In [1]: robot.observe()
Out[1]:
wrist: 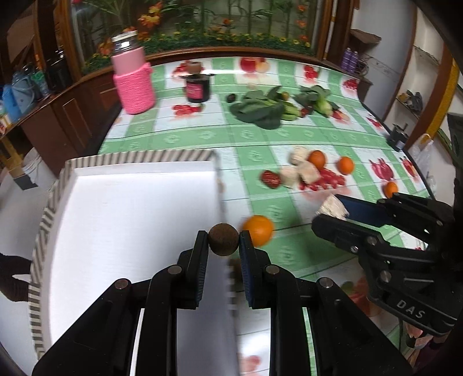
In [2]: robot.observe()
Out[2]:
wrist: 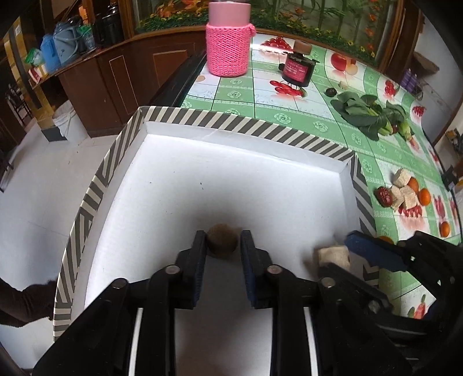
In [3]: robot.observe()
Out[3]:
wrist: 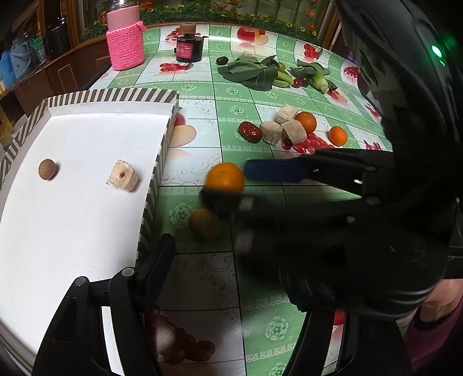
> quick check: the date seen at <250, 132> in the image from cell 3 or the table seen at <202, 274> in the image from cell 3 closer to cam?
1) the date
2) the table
2
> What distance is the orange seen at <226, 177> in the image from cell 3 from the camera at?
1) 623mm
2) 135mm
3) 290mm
2
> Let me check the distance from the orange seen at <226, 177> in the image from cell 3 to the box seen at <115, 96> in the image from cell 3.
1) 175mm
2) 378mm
1
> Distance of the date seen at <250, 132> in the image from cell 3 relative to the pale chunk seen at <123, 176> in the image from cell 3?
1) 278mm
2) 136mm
2
